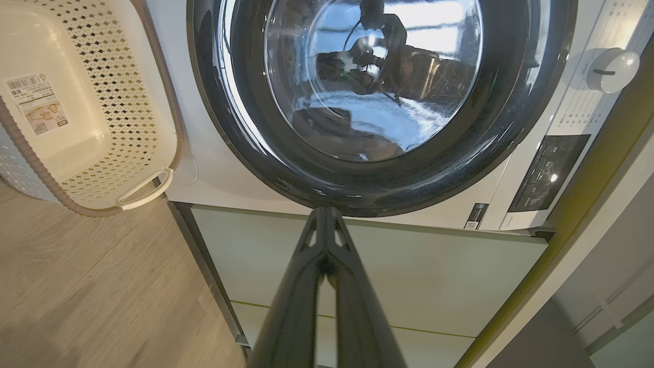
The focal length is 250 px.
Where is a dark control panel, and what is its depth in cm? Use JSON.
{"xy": [549, 171], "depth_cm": 39.3}
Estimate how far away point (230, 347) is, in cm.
100.6
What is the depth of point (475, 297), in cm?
57.9
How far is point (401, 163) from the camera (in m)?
0.418
